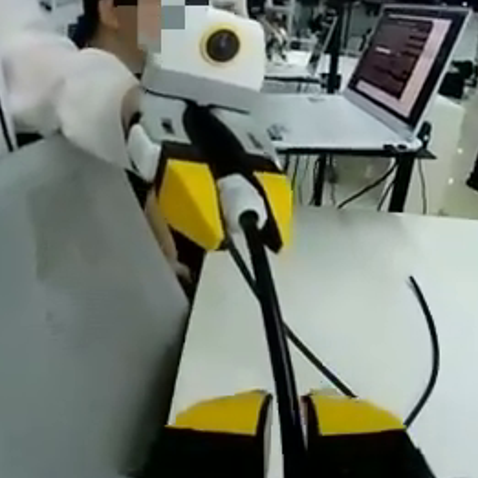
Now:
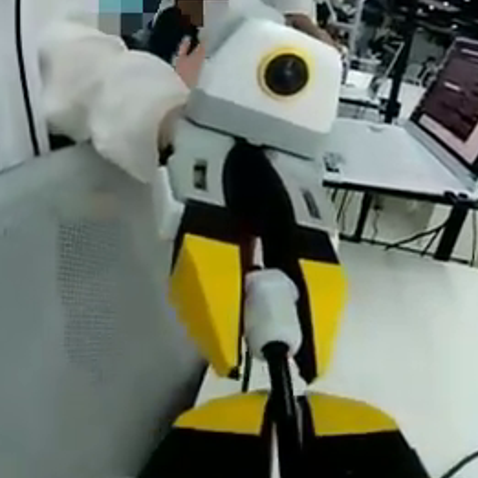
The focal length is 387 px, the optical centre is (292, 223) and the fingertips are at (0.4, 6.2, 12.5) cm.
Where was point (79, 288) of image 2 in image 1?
[61, 264]
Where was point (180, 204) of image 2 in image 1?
[157, 145]
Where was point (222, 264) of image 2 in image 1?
[199, 175]
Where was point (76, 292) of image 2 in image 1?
[58, 268]
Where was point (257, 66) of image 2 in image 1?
[199, 42]
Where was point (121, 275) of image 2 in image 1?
[96, 251]
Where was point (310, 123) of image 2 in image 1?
[245, 82]
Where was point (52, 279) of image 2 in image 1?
[35, 259]
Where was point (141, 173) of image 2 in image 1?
[107, 152]
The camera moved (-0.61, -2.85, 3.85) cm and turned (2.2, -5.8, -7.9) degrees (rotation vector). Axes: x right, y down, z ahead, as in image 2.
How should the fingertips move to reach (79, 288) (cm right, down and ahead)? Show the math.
Match in image 1: (61, 264)
Lens distortion: too large to triangulate
Depth by eye ≈ 25.5 cm
Right of the camera ≈ -15.9 cm
Down from the camera ≈ 4.9 cm
Offset = (right, down, depth) - fingertips = (-15.9, 4.9, 25.5) - (0.4, 6.2, 12.5) = (-16.3, -1.3, 13.0) cm
Between the fingers? no
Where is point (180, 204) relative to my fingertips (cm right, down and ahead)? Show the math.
Match in image 1: (157, 145)
Lens distortion: too large to triangulate
Depth by eye ≈ 14.9 cm
Right of the camera = (x - centre x) · depth / focal length = (180 - 292) · 14.9 / 387 = -4.3 cm
Down from the camera = (y - centre y) · depth / focal length = (204 - 223) · 14.9 / 387 = -0.7 cm
Offset = (right, down, depth) - fingertips = (-4.3, -0.7, 14.9) - (0.4, 6.2, 12.5) = (-4.7, -6.9, 2.4) cm
Between the fingers? no
